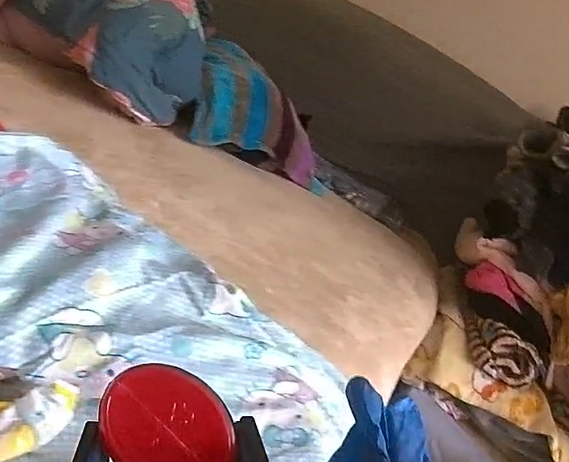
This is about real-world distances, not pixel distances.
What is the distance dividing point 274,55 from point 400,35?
48.9cm

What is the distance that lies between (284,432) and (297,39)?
1.596 m

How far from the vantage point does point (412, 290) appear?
1051 millimetres

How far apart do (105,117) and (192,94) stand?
23.4cm

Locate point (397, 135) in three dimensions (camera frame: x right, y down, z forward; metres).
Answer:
(0.389, -0.327, 1.638)

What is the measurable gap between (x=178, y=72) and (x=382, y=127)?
78.7 cm

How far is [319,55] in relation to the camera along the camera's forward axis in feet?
5.633

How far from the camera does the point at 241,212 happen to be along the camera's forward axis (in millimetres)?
903

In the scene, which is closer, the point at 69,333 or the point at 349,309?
the point at 69,333

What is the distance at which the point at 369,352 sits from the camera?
0.685 metres

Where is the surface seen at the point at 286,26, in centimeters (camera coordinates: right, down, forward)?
(4.0, -76.1, 174.8)

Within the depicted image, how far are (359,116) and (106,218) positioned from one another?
128.0cm

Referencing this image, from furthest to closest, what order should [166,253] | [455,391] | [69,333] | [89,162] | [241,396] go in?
[455,391], [89,162], [166,253], [241,396], [69,333]

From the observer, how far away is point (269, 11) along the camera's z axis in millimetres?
1767

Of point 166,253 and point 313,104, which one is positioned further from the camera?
point 313,104

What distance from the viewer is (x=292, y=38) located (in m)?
1.739

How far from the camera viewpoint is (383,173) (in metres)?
1.658

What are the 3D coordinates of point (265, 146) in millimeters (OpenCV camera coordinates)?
(-41, -209, 1228)

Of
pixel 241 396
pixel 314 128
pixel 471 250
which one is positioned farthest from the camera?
pixel 314 128

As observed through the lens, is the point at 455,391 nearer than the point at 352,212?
Yes

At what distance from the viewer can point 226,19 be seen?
1.800m

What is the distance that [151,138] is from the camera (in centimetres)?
105.2

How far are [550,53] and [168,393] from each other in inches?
79.16
